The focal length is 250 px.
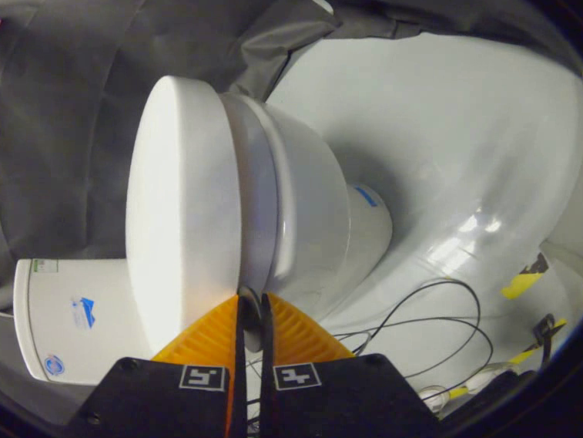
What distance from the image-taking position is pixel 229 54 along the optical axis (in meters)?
0.679

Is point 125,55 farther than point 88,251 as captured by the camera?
No

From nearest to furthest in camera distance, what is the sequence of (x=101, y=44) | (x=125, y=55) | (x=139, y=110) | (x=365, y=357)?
(x=365, y=357)
(x=101, y=44)
(x=125, y=55)
(x=139, y=110)

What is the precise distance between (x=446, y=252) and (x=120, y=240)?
1203 mm

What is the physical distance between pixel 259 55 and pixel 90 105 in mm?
625

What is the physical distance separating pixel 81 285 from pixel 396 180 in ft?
2.343

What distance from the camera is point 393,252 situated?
0.462 metres

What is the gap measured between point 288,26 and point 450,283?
0.936 m

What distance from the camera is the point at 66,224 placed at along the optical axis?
0.699m

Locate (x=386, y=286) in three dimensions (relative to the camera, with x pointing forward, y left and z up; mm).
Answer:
(463, -198, -159)

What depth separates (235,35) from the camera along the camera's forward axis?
61.6 cm

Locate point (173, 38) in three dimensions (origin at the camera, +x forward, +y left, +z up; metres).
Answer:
(0.515, 0.353, 0.664)

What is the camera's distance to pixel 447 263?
37.4cm

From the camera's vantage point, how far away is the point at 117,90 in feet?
1.794

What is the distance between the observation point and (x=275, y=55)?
0.685 m

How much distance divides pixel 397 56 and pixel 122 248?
135.0 cm

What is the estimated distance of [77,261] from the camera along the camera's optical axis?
1.356 ft

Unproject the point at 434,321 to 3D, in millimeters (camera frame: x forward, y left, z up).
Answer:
(367, -277, -225)

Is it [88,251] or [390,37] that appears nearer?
[390,37]

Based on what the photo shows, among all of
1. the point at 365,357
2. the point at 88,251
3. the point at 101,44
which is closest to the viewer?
the point at 365,357

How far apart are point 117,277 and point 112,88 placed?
67.3cm

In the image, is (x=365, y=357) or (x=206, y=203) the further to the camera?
(x=206, y=203)

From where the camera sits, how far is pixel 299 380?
0.065 meters
